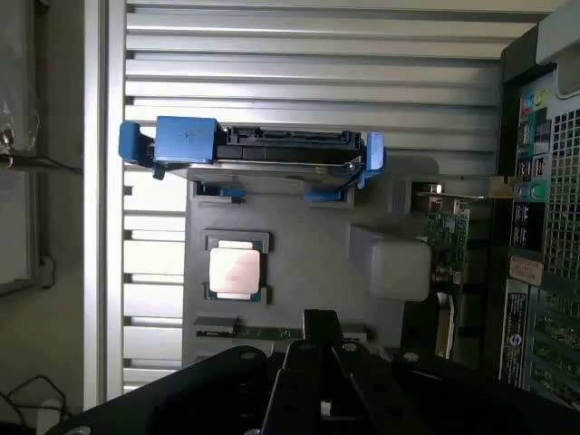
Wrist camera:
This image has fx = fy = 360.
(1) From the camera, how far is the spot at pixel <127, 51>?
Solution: 12.4 inches or so.
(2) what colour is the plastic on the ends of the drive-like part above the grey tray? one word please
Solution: blue
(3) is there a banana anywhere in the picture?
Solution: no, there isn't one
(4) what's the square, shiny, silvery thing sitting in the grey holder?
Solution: it looks like a computer processor chip.
